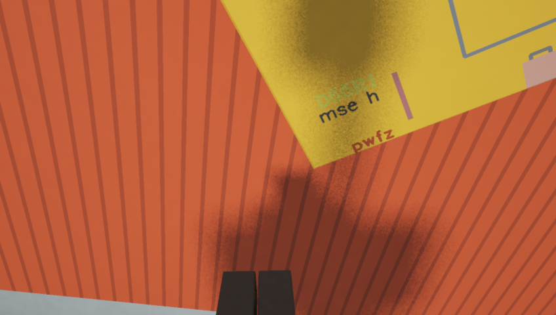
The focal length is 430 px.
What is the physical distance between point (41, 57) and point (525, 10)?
18.2 centimetres

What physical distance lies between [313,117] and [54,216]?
0.552 ft

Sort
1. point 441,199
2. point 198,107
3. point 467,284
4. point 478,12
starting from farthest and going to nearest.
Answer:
point 467,284 → point 441,199 → point 198,107 → point 478,12

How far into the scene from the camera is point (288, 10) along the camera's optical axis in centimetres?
12.7

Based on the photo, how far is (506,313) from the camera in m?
0.281

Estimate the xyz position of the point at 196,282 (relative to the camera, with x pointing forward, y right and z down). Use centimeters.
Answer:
(26.8, -5.1, 7.7)

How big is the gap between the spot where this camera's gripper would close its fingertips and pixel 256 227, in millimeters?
122

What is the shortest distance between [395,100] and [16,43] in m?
0.155

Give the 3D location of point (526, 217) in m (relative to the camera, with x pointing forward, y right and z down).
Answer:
(0.232, 0.133, 0.032)

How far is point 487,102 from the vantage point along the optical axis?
144 millimetres

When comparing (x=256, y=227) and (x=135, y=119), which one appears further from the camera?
(x=256, y=227)

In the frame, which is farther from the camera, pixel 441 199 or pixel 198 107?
pixel 441 199

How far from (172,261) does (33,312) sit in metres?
1.437

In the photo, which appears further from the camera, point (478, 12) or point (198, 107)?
point (198, 107)

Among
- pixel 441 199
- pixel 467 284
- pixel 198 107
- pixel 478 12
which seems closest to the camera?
pixel 478 12

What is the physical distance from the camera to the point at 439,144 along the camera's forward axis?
0.674 feet

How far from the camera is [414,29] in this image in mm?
130

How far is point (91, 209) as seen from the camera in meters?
0.234

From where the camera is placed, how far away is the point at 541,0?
0.124m

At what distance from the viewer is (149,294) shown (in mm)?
275

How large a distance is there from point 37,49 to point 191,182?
0.090 meters

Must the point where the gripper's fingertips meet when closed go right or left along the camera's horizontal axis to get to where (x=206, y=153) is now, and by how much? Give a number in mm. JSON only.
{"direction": "left", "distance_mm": 29}

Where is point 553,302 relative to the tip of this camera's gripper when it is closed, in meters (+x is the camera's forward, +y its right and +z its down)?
(0.156, 0.180, 0.057)

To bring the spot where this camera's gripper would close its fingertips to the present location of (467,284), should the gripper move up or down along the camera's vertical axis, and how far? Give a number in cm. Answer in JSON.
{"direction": "down", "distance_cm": 4.3}

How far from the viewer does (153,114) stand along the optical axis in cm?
19.9

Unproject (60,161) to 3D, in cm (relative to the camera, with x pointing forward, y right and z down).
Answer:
(21.5, -10.8, 0.2)

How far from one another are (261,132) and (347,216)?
0.069m
